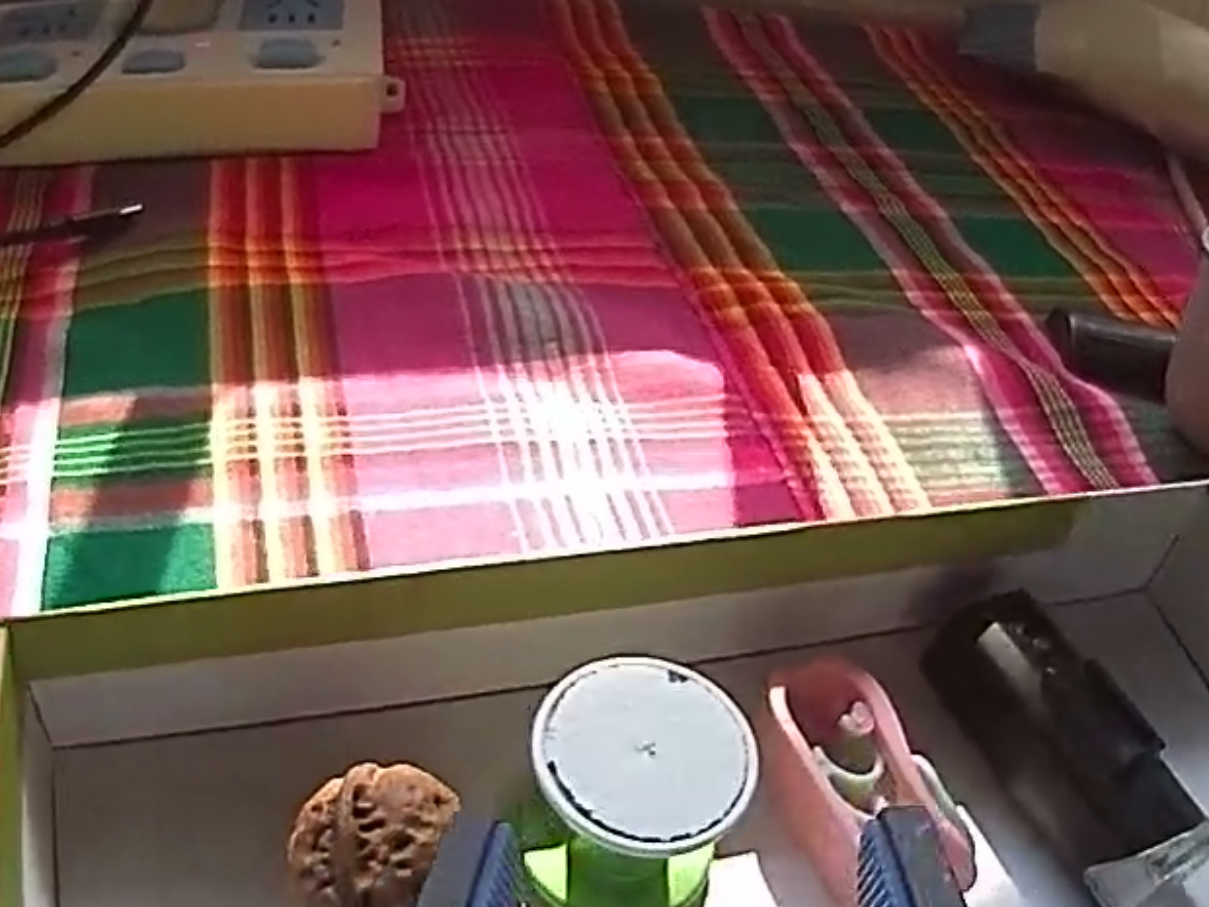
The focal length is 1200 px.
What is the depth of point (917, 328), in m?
0.324
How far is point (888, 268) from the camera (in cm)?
35.2
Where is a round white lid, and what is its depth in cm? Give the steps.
Location: (648, 757)
Endpoints: (531, 755), (755, 755)
Apparent span = 755 - 531 = 224 px
Real span ≈ 3.4 cm
Depth = focal length * real span / apparent span = 1200 * 3.4 / 224 = 18.2 cm
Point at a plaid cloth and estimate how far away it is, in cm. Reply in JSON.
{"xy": [648, 264], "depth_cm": 32.7}
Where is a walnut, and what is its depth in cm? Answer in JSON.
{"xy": [367, 835], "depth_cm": 16.6}
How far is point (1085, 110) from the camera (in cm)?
47.4
